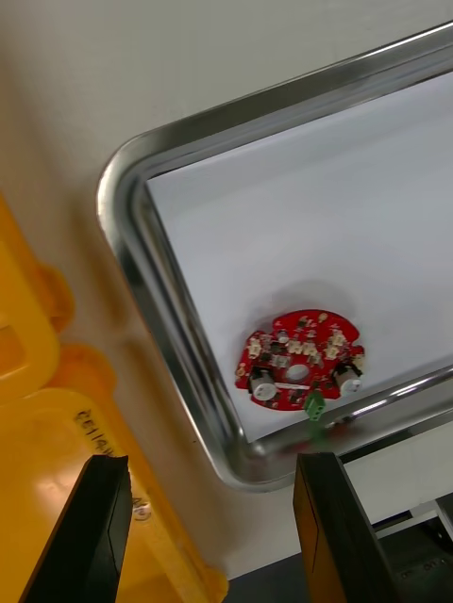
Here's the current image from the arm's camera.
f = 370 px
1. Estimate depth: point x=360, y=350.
The depth is 26.7 centimetres.
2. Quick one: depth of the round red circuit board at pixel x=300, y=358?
Around 26.1 centimetres.
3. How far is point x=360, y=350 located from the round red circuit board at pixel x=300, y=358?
That's roughly 4.6 centimetres.
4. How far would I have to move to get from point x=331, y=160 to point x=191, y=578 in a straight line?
Best guess: 28.9 centimetres.
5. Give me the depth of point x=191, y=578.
24.4 centimetres or so.
